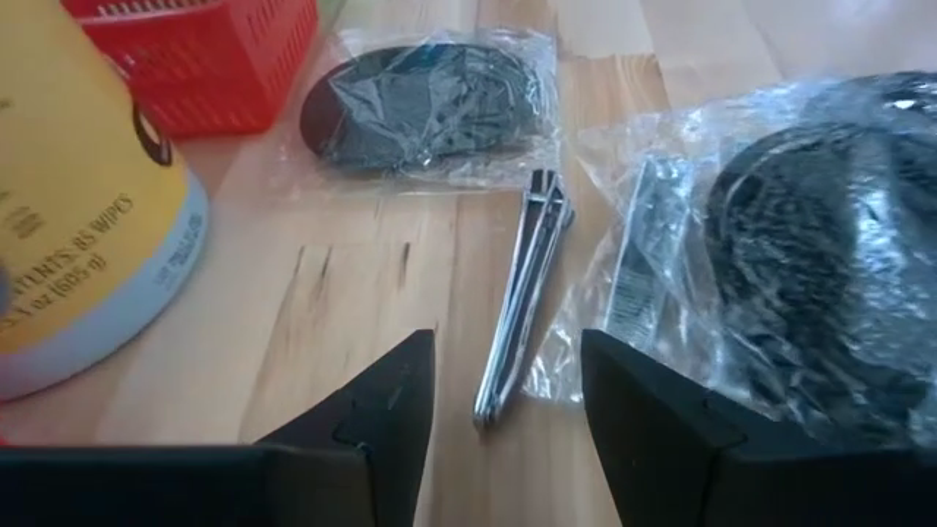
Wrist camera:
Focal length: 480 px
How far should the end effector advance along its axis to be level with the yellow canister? 3.1 cm
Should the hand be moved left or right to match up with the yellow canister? left
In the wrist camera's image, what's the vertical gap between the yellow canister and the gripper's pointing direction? up 3.1 cm
